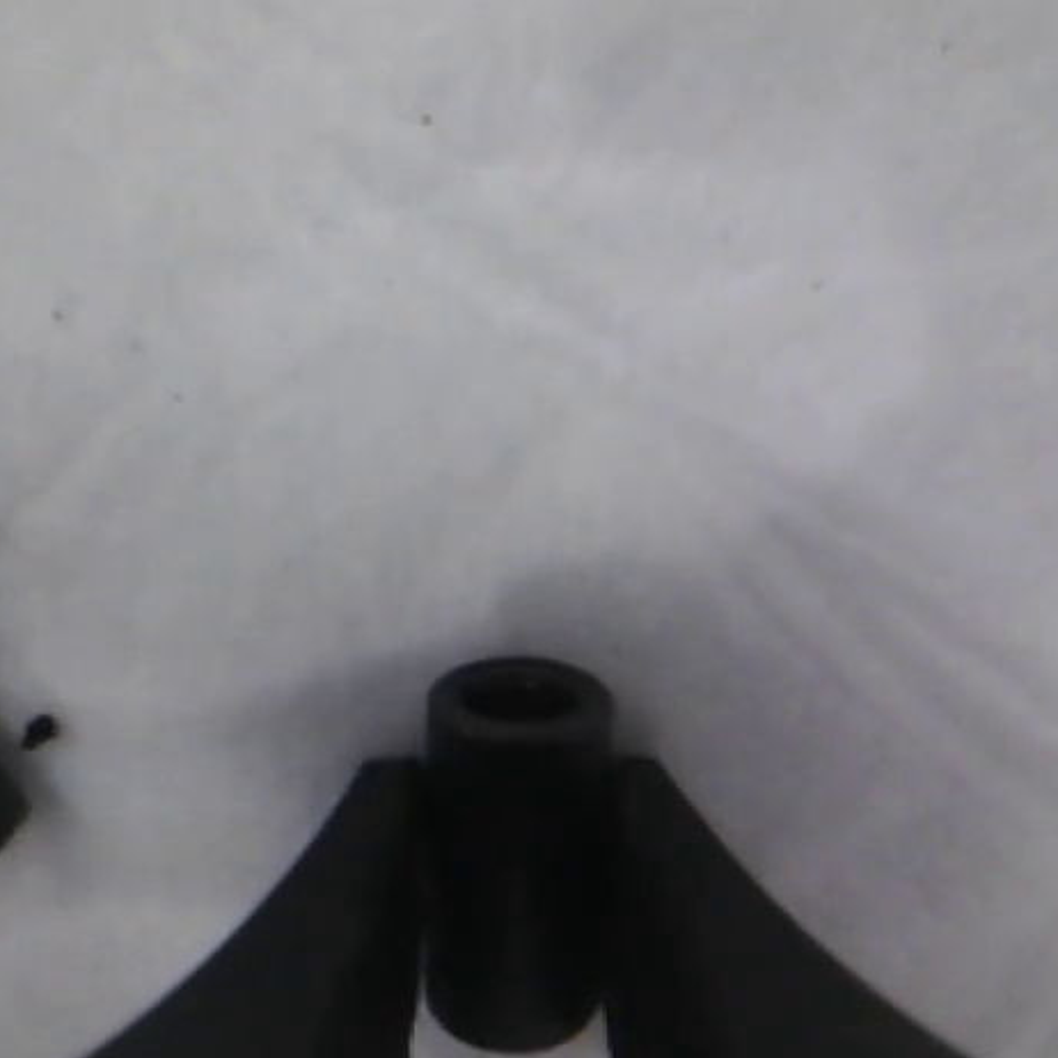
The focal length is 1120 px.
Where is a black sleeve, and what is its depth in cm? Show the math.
Pixel: (516, 859)
Opposite edges: (519, 658), (519, 1052)
Size in the image = 1052 - 658 = 394 px
True size ≈ 3.6 cm
Depth = focal length · true size / size in the image = 1120 · 3.6 / 394 = 10.2 cm
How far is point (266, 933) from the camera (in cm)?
7.6
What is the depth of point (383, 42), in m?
0.094
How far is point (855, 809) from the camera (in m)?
0.119
